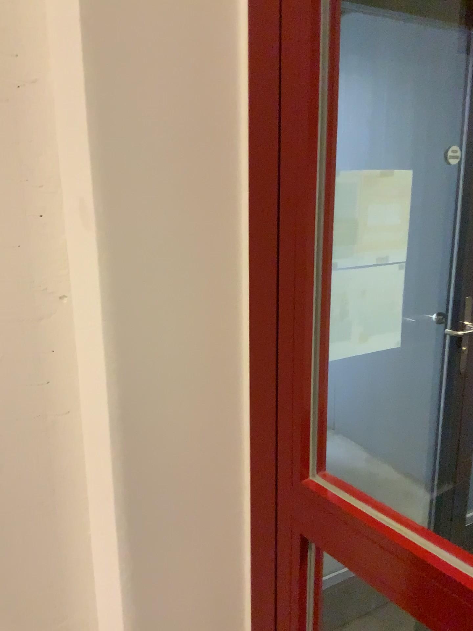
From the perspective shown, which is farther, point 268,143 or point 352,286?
point 352,286

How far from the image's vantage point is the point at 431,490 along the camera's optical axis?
2059mm

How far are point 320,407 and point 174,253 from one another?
0.34 m

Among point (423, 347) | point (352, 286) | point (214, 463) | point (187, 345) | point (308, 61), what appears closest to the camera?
point (308, 61)

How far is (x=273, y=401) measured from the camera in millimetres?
855

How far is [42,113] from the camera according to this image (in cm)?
73

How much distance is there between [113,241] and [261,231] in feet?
0.77

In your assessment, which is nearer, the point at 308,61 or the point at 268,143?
the point at 308,61

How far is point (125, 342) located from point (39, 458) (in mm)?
241

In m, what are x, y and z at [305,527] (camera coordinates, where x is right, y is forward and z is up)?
(0.11, 0.82, -0.34)

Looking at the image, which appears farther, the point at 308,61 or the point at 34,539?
the point at 34,539

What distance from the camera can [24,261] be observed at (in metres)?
0.74

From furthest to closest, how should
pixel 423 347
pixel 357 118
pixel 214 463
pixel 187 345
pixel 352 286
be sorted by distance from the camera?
pixel 357 118 → pixel 352 286 → pixel 423 347 → pixel 214 463 → pixel 187 345

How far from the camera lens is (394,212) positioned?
1.73 meters

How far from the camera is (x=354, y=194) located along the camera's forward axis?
1670 millimetres

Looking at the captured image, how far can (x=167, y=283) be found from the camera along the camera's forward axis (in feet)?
2.56

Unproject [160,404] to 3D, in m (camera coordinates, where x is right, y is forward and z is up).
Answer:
(-0.12, 0.81, -0.15)

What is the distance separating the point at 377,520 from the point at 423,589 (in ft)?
0.32

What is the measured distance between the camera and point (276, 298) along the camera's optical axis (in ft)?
2.65

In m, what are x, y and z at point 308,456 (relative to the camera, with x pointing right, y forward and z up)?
(0.12, 0.84, -0.24)

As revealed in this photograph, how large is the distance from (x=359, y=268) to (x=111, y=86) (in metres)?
1.18

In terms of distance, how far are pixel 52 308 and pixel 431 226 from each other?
1.02 meters

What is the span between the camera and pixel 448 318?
1.41 meters
